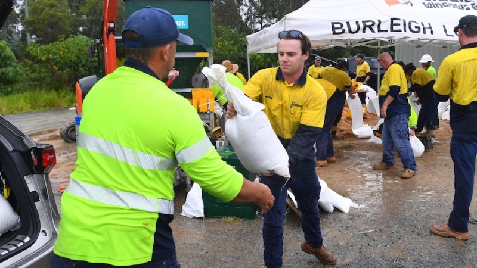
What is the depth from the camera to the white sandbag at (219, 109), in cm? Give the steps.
Edges: (217, 100), (217, 116)
Actual span across the line of sight ≈ 27.4 cm
Span in the image = 116 − 100 = 16 px
Focal length ≈ 420 px
Distance from the camera = focal length × actual span ÷ span in the image = 420 × 27.4 ÷ 16 = 719.2 cm
